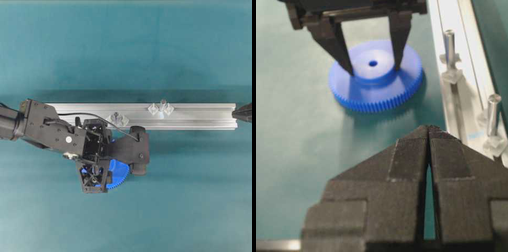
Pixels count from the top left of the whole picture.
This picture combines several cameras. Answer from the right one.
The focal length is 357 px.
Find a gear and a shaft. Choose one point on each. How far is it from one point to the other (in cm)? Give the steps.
Gear: pixel (379, 95), depth: about 42.0 cm
Shaft: pixel (493, 112), depth: about 32.6 cm
Offset across the image: about 12.0 cm
Depth offset = 42.0 - 32.6 = 9.4 cm
Straight-line distance = sqrt(offset across the image^2 + depth offset^2) = sqrt(12.0^2 + 9.4^2) = 15.2 cm
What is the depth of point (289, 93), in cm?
46.2
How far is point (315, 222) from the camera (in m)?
0.08
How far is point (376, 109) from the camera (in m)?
0.42
